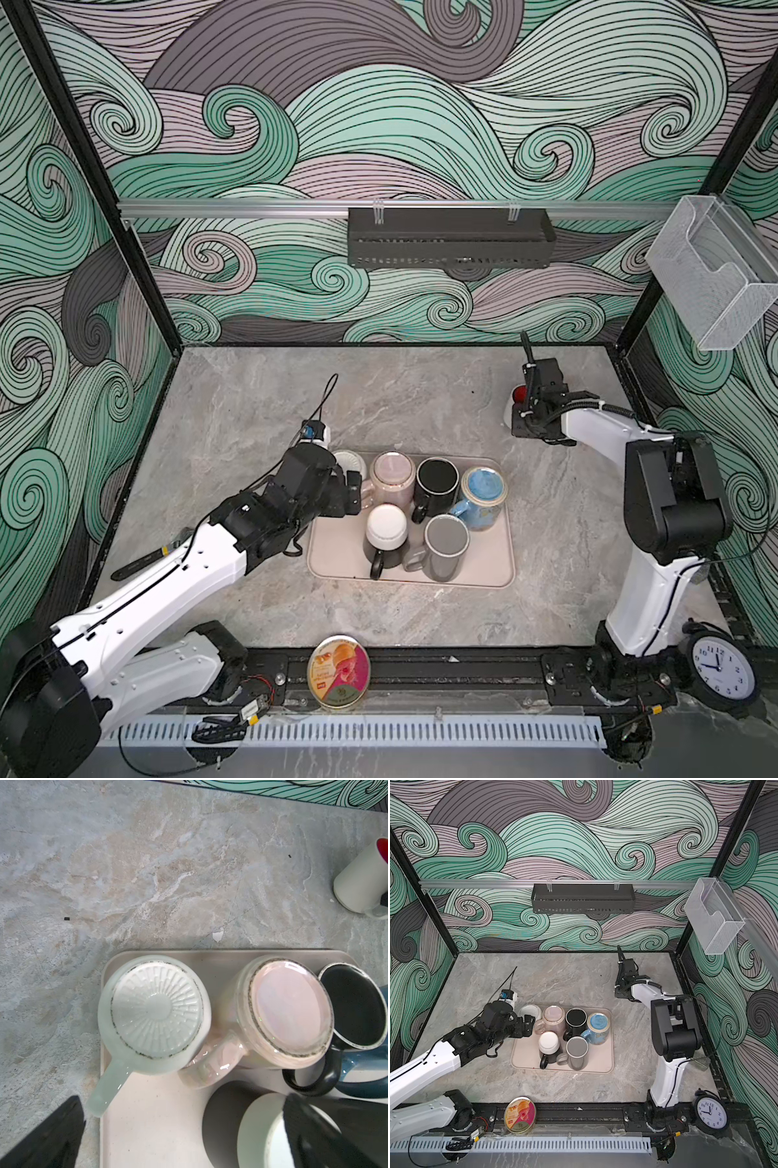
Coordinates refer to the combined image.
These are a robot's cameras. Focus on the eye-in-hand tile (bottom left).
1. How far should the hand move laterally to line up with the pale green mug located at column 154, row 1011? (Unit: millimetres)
22 mm to the left
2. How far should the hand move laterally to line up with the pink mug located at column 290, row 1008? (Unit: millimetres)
85 mm to the right
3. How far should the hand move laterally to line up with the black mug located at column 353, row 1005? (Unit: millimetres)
166 mm to the right
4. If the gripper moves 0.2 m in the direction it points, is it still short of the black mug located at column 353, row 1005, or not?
no
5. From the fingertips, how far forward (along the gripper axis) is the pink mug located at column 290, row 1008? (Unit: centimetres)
8.1 cm
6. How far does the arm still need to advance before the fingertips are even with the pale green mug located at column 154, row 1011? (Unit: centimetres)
8.0 cm
